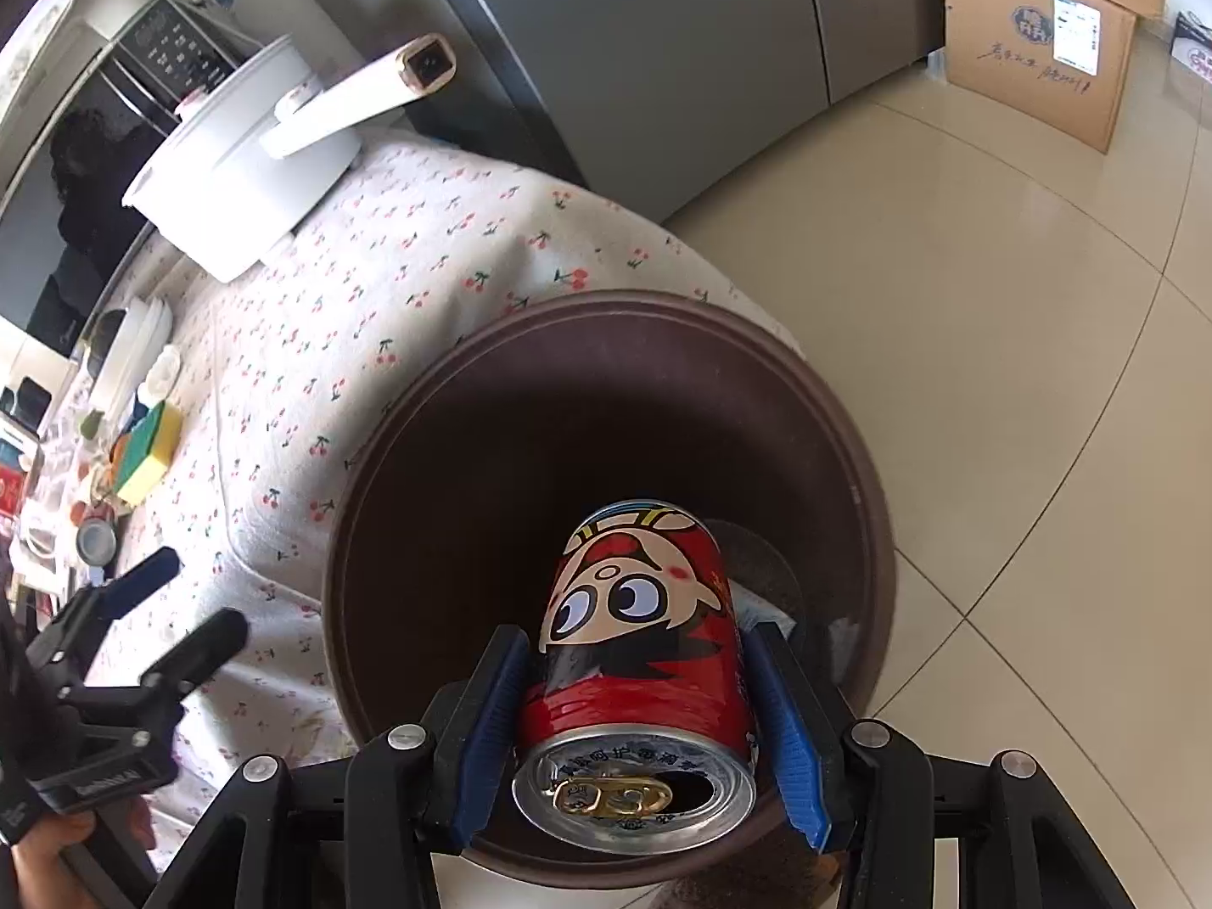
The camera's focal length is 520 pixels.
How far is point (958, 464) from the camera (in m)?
0.426
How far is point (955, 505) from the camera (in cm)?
41.8
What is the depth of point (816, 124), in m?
0.611
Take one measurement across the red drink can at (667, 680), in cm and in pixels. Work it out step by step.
Actual span ≈ 4.1 cm
Endpoints: (540, 667), (744, 688)
Apparent span = sqrt((744 - 540)^2 + (688 - 667)^2) = 205 px
